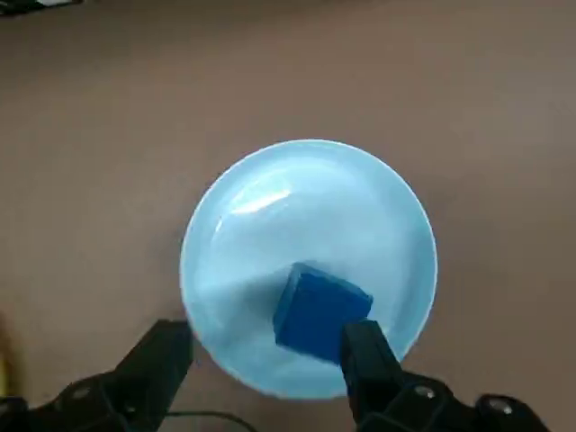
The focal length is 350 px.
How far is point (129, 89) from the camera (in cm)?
25.6
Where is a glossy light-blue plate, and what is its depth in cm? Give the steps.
Position in the image: (316, 197)
Edge pixels: (197, 335), (419, 200)
Size in pixels = sqrt((419 - 197)^2 + (335 - 200)^2) = 260 px
Physical size: about 18.8 cm
Distance from the camera = focal length * physical size / size in pixels = 350 * 18.8 / 260 = 25.3 cm
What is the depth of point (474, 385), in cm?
28.1
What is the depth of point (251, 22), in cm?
26.7
